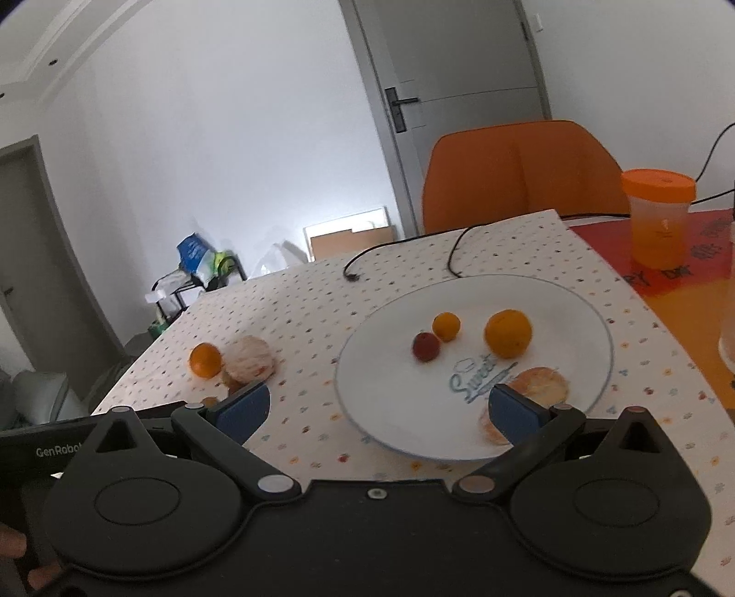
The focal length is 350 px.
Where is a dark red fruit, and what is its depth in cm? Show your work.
Position in the image: (427, 347)
Endpoints: (426, 332), (426, 362)
Apparent size = 362 − 332 = 30 px
Real size ≈ 2.5 cm
Distance = focal length × real size / apparent size = 350 × 2.5 / 30 = 29.2 cm
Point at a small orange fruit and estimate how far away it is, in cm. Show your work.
Position in the image: (448, 324)
Endpoints: (436, 316), (456, 336)
Apparent size = √((456 − 436)² + (336 − 316)²) = 28 px
Real size ≈ 2.5 cm
Distance = focal length × real size / apparent size = 350 × 2.5 / 28 = 31.2 cm
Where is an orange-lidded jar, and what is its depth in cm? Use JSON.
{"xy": [662, 195], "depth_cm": 26.2}
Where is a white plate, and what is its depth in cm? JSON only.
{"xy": [402, 401], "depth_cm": 25.6}
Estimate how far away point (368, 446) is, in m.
0.234
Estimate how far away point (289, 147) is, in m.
1.639
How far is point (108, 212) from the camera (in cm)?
188.4
